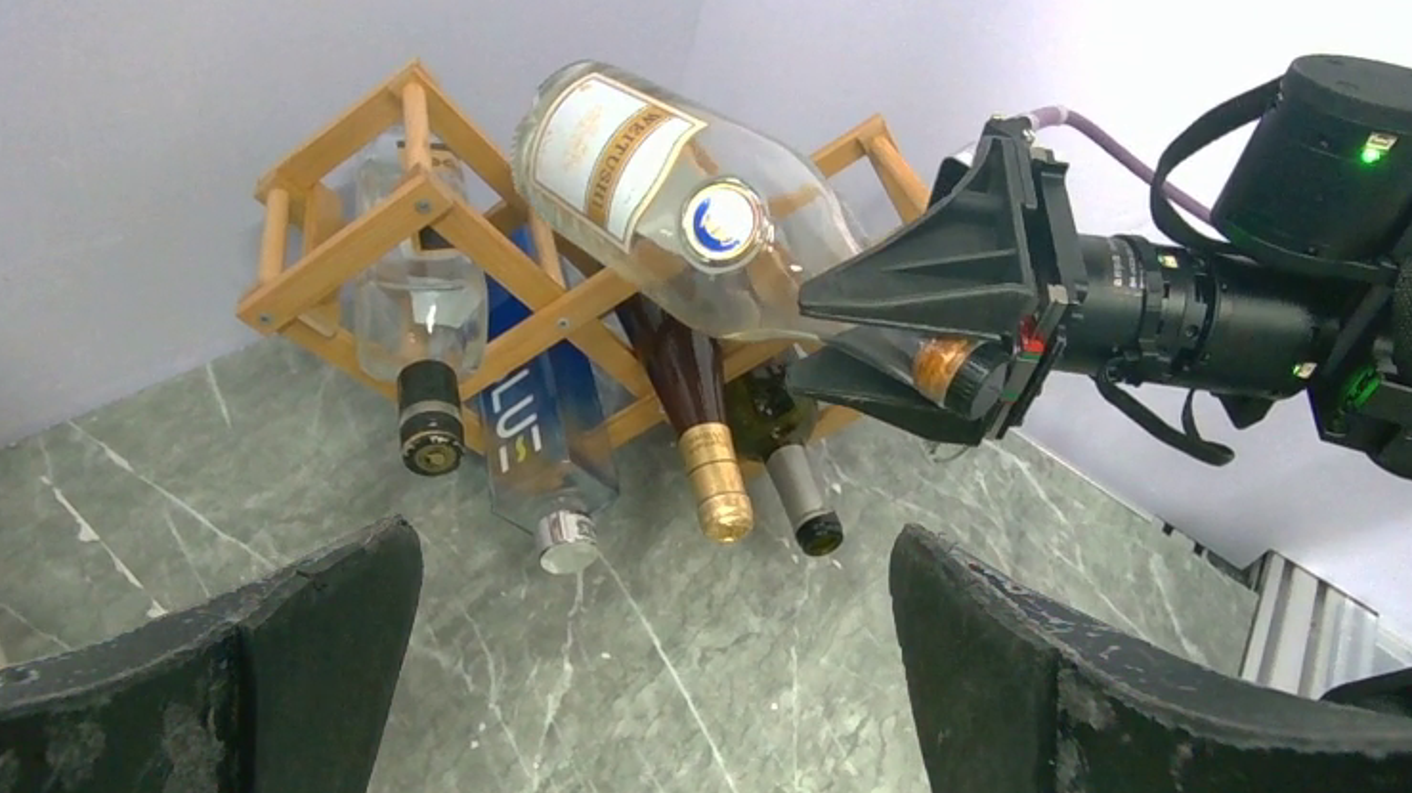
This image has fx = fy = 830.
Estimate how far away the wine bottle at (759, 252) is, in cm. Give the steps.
True size ≈ 8.4 cm
Endpoints: (717, 337), (806, 159)
Size in the image = √((806 − 717)² + (337 − 159)²) = 199 px
Distance = focal length × true size / size in the image = 830 × 8.4 / 199 = 35.0 cm
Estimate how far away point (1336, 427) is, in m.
0.31
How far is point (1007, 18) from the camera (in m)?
0.65
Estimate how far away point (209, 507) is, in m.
0.51
